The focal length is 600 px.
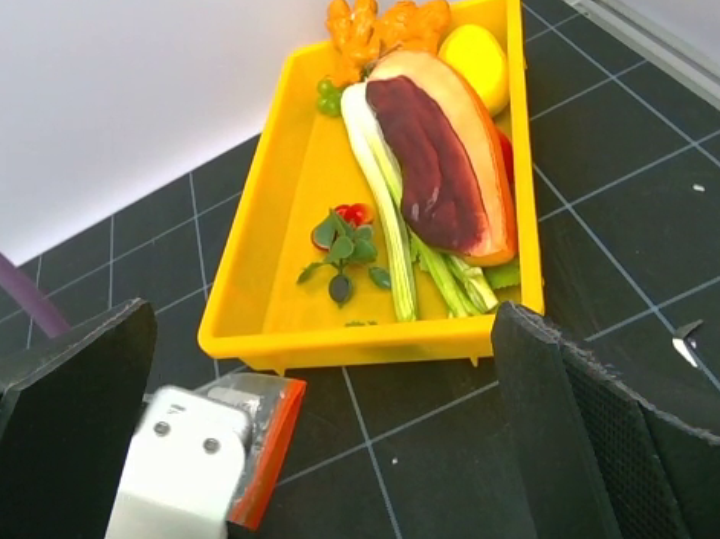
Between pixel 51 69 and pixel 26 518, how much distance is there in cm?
61.2

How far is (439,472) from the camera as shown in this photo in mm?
383

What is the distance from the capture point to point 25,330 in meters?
0.628

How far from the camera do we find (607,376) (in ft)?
0.324

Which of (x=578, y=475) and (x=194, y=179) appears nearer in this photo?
(x=578, y=475)

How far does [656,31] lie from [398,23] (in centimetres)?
24.2

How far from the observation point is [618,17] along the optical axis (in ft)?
1.989

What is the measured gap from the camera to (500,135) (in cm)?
46.6

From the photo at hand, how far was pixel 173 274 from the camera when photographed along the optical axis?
59.3 centimetres

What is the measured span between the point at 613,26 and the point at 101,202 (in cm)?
59.1

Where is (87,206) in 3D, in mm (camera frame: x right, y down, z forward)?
(-328, -76, 702)

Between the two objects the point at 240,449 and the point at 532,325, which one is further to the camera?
the point at 240,449

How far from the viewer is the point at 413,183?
45.6cm

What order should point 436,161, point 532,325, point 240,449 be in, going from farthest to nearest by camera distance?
point 436,161, point 240,449, point 532,325

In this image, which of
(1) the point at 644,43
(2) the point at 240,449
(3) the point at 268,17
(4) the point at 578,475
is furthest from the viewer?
(3) the point at 268,17

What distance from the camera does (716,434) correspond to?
0.074 m

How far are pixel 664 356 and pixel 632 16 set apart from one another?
15.07 inches

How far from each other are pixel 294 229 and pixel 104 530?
17.63 inches

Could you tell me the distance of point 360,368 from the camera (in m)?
0.448

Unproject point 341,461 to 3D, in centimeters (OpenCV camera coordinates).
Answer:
(-1.3, 13.1, 41.0)

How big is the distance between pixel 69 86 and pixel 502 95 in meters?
0.436

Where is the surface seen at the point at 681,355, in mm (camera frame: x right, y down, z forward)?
(195, 52, 372)

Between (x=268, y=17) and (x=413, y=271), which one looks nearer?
(x=413, y=271)
